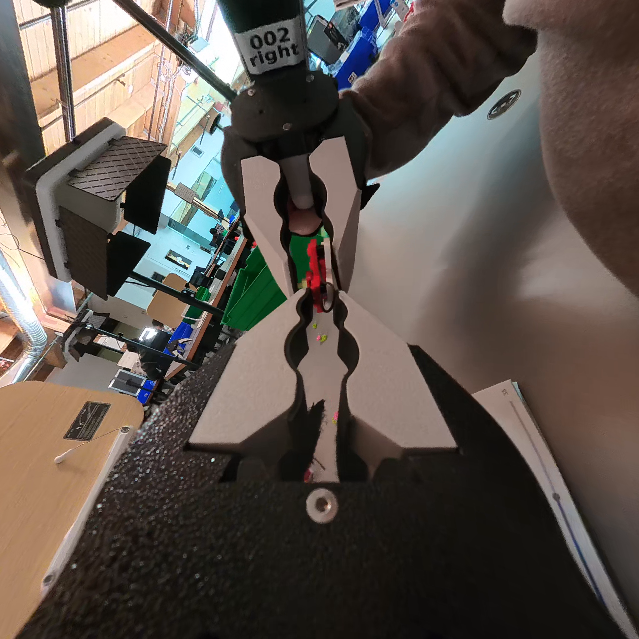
Input: Pixel <141, 250> vs pixel <287, 109>, which is nearer the lens?
[A] pixel <141, 250>
[B] pixel <287, 109>
Output: B
Input: Distance of pixel <511, 97> relative to pixel <398, 141>?
[A] 12.0 in
[B] 6.9 in
Output: B
Input: Is pixel <474, 264> located more distant from the camera compared to pixel <511, 97>?
[A] No
[B] Yes
Output: A
Input: Could you estimate how far pixel <378, 327> is from the camera?
[A] 4.1 in
[B] 2.6 in
Output: A
